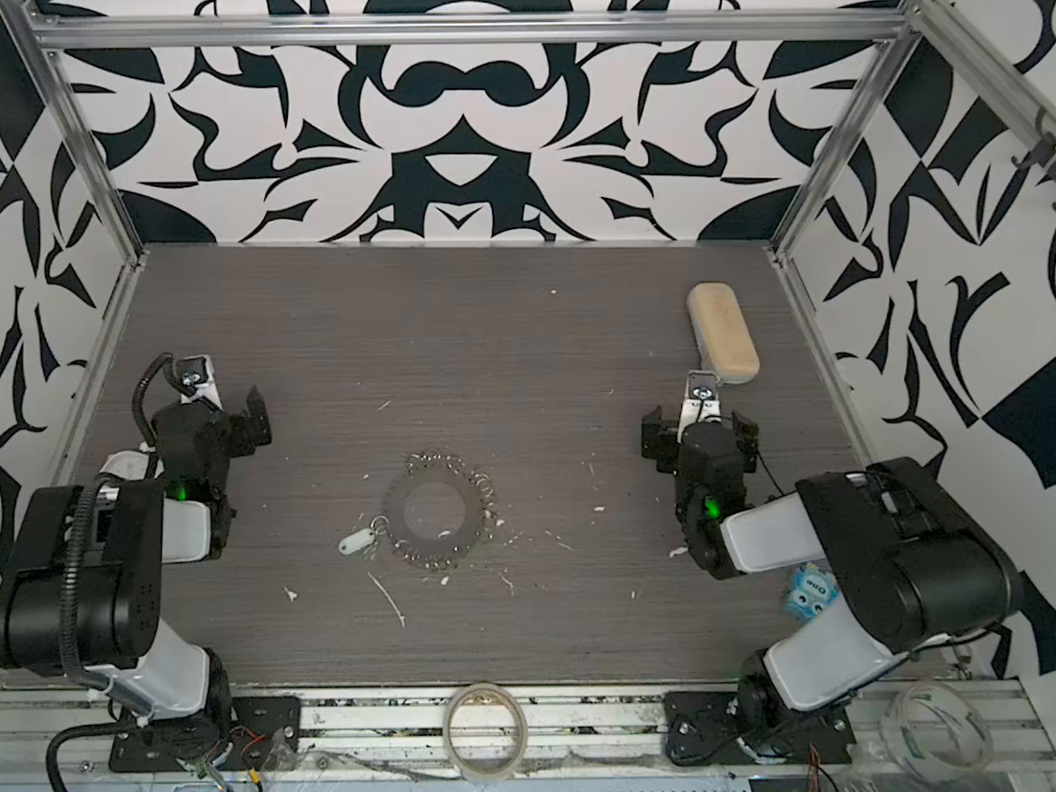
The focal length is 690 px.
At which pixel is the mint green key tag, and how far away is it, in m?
(351, 542), 0.892 m
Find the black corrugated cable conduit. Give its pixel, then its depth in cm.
(70, 562), 43.1 cm
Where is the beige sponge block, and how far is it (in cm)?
(726, 346), 105.9 cm
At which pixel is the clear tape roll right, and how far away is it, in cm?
(900, 748), 72.9 cm
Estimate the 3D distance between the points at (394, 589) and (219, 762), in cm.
25.6
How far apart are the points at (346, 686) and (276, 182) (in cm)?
77.2
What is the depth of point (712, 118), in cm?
108.5
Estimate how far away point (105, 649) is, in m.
0.46
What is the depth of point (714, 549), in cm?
71.8
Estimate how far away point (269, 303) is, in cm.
118.7
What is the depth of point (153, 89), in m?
1.02
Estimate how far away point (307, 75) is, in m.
1.02
